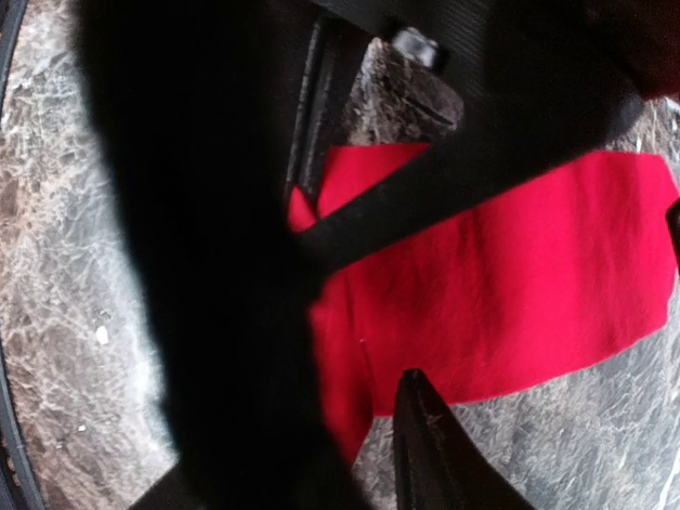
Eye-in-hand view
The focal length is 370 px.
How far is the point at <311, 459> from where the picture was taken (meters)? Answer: 0.100
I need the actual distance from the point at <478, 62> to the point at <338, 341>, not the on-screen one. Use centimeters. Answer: 8.3
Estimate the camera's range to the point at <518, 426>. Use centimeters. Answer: 11.7
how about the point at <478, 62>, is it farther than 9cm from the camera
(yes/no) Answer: No.
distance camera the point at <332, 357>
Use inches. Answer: 4.0
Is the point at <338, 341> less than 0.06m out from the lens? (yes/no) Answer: No.
